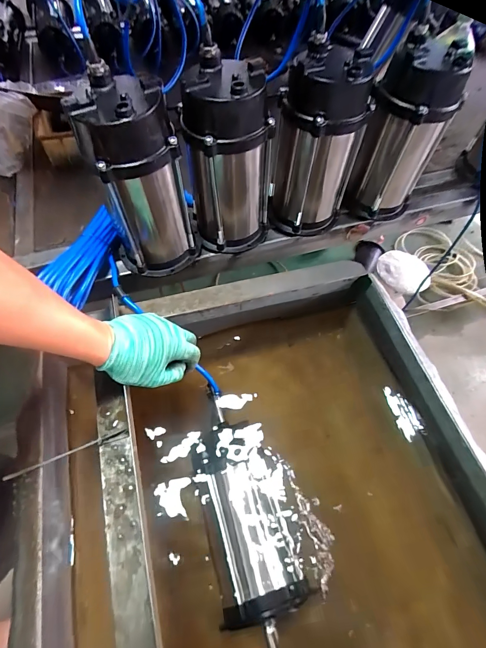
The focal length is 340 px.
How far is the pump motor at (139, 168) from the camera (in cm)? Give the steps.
Edges: (97, 62), (180, 270)
Real span ≈ 32.6 cm
Span in pixels = √((180 − 97)² + (270 − 62)²) = 224 px
Distance from the camera = focal length × real span ÷ span in pixels = 340 × 32.6 ÷ 224 = 49.5 cm
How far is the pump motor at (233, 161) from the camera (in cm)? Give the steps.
Edges: (214, 43), (247, 250)
Real span ≈ 32.6 cm
Span in pixels = √((247 − 214)² + (250 − 43)²) = 210 px
Distance from the camera = focal length × real span ÷ span in pixels = 340 × 32.6 ÷ 210 = 52.8 cm
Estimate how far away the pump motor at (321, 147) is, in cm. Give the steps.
Edges: (343, 46), (290, 235)
Real span ≈ 32.2 cm
Span in pixels = √((343 − 290)² + (235 − 46)²) = 196 px
Distance from the camera = focal length × real span ÷ span in pixels = 340 × 32.2 ÷ 196 = 55.9 cm
